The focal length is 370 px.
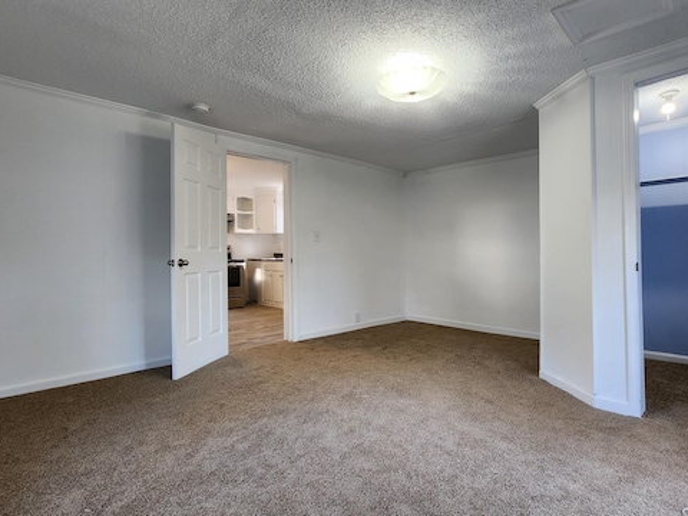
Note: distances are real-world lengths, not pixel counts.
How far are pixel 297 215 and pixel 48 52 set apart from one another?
8.04 ft

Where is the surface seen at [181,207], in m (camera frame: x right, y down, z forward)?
(-1.32, -0.42, 3.20)

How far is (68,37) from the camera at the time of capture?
222cm

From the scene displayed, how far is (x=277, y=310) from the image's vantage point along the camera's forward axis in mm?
6714

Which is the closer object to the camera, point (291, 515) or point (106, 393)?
point (291, 515)

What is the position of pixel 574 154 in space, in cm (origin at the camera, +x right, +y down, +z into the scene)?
(161, -73, 247)

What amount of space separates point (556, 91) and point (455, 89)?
74 cm

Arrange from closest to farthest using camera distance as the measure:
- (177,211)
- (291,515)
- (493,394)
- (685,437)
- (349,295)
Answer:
(291,515), (685,437), (493,394), (177,211), (349,295)

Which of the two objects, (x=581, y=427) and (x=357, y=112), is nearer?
(x=581, y=427)

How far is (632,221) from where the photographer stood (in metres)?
2.15

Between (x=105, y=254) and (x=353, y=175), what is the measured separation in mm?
2906

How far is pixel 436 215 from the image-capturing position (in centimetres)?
520

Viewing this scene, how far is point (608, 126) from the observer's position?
7.35 ft

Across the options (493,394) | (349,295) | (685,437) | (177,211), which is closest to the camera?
(685,437)

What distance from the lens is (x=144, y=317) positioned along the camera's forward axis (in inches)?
133

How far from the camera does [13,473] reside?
183 centimetres

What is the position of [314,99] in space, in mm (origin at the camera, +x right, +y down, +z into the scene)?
(-215, -1237, 2945)

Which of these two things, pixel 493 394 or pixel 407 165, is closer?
pixel 493 394

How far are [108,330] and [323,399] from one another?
1900 millimetres

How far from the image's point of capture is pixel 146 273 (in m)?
3.39

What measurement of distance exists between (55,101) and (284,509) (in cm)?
325

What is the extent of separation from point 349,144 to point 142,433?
322 centimetres

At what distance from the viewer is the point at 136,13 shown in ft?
6.41
